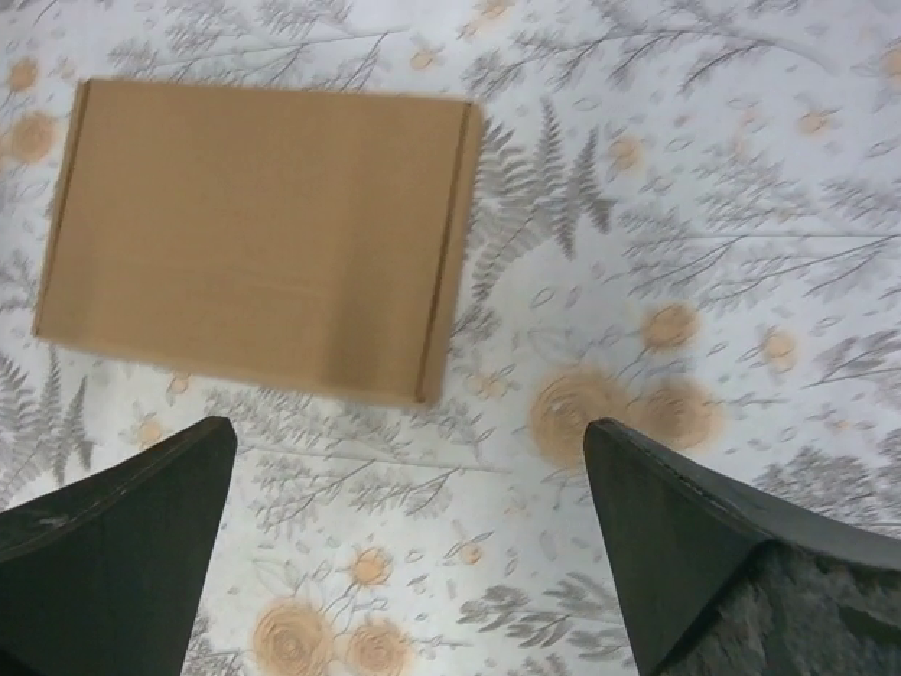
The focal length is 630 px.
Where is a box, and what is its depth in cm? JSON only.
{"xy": [263, 205], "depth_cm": 28.3}
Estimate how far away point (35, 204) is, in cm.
34.6
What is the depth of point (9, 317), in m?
0.344
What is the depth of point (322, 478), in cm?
30.0
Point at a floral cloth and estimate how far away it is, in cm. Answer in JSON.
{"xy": [744, 253], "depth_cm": 26.8}
